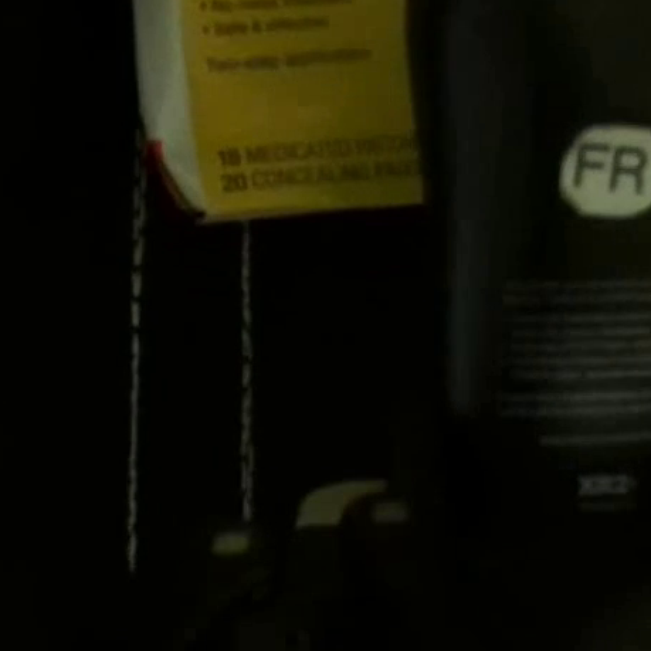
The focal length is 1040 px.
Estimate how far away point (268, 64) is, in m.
0.176
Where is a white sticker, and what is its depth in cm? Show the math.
Pixel: (611, 170)
Opposite edges: (614, 125), (614, 217)
Size in the image = 217 - 125 = 92 px
Real size ≈ 1.2 cm
Depth = focal length · real size / size in the image = 1040 · 1.2 / 92 = 13.6 cm
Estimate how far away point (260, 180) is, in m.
0.181
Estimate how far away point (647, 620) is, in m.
0.150
